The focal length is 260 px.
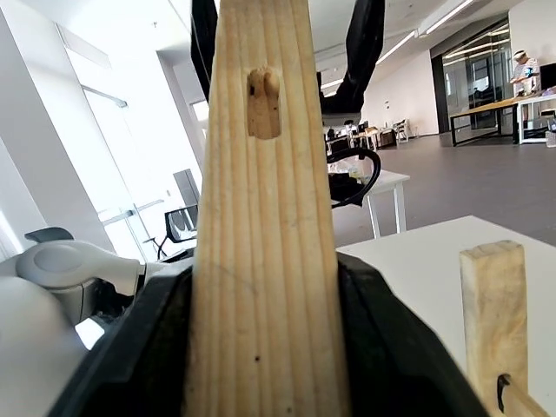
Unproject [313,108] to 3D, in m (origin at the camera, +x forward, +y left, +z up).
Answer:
(0.093, -0.014, 0.043)

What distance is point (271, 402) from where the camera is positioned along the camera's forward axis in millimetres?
66

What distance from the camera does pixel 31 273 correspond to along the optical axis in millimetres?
271

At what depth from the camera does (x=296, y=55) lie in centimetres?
10.0

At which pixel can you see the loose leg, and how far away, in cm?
[260, 226], 8.1 cm

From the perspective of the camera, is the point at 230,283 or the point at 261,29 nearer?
the point at 230,283

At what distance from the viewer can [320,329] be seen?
0.071 m

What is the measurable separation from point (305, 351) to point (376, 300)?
0.023 m

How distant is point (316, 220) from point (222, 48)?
0.256 ft

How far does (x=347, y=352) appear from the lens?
70 millimetres

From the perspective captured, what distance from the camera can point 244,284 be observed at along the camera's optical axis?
7.5cm

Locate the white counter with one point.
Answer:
[416, 261]

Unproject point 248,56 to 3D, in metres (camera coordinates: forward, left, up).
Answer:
(0.100, 0.010, 0.066)

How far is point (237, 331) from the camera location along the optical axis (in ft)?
0.235

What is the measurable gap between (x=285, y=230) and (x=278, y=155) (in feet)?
0.086

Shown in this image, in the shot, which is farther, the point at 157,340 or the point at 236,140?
the point at 236,140

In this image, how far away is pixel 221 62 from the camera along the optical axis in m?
0.100
